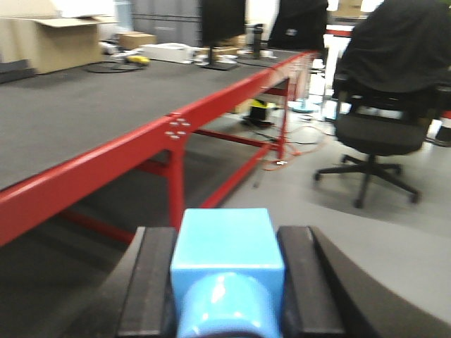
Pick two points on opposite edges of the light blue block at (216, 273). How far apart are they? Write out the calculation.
Real size ≈ 2.9 cm
Opposite edges: (170, 273), (283, 273)
Size in pixels = 283 - 170 = 113 px
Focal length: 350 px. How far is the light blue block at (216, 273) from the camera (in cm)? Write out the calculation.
Distance from the camera = focal length * real size / size in pixels = 350 * 2.9 / 113 = 9.0 cm
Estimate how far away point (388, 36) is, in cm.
198.7
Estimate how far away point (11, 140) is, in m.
0.886
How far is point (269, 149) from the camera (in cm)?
274.9
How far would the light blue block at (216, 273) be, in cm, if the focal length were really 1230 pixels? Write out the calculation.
Distance from the camera = focal length * real size / size in pixels = 1230 * 2.9 / 113 = 31.6 cm
